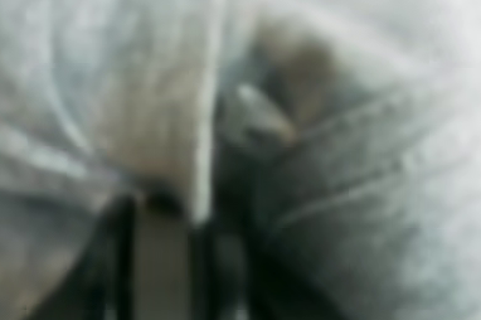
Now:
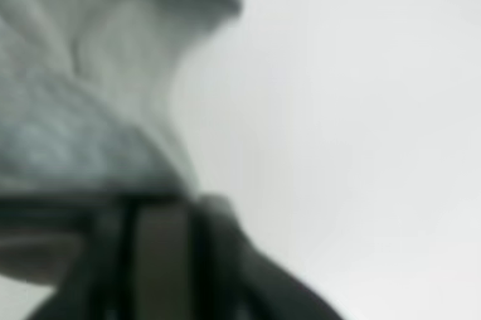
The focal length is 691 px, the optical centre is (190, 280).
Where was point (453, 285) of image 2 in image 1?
out of view
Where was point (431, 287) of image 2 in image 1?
out of view
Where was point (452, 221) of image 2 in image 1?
out of view
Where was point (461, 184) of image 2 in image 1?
out of view
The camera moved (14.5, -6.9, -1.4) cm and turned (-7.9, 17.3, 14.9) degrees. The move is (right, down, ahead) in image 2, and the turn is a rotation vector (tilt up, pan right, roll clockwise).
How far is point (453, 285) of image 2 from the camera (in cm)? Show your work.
Same point in image 1: out of view, so can't triangulate
Depth by eye ≈ 27.3 cm
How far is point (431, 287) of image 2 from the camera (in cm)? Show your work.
Same point in image 1: out of view, so can't triangulate
Depth by eye ≈ 27.1 cm
